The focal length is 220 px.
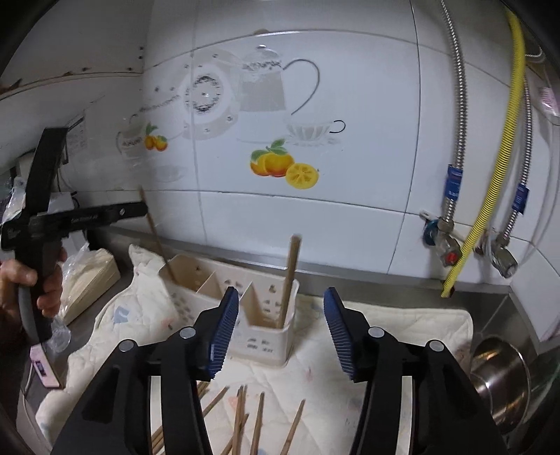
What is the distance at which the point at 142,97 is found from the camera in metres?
0.279

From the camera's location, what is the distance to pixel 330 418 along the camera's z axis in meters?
0.215

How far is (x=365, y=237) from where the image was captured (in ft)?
1.012

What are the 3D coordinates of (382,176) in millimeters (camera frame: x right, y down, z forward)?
(139, -83, 258)

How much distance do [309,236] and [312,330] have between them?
167mm

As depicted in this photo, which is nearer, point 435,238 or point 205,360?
point 205,360

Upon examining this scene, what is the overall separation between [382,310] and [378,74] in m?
0.358

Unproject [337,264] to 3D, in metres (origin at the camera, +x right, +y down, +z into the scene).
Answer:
(0.096, 0.043, 0.344)

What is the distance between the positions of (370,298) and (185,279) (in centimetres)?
30.5

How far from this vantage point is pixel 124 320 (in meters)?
0.338

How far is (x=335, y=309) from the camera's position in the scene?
0.325 feet

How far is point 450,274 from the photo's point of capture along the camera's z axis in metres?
0.276

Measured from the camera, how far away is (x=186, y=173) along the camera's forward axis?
33.7 centimetres

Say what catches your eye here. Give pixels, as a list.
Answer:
- steel bowl (501,382)
- chopstick (289,280)
- white plastic utensil holder (242,308)

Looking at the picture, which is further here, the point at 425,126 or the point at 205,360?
the point at 425,126

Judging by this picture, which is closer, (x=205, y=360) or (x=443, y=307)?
(x=205, y=360)

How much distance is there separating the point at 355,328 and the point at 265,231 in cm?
27.9

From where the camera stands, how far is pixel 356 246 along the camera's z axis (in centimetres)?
31.9
